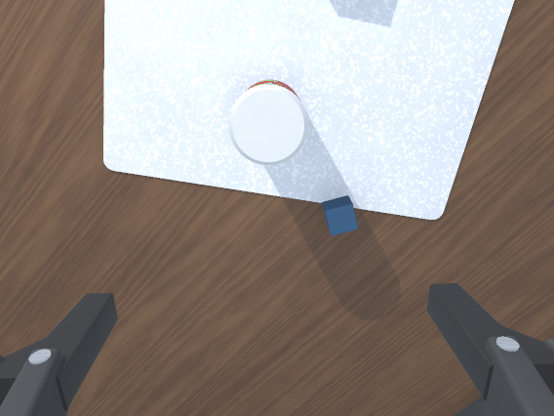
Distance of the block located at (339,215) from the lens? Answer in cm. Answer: 47.4 centimeters
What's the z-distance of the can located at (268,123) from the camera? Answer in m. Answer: 0.362 meters
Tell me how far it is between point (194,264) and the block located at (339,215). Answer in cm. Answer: 20.9 centimeters
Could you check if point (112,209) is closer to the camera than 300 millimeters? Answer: nope
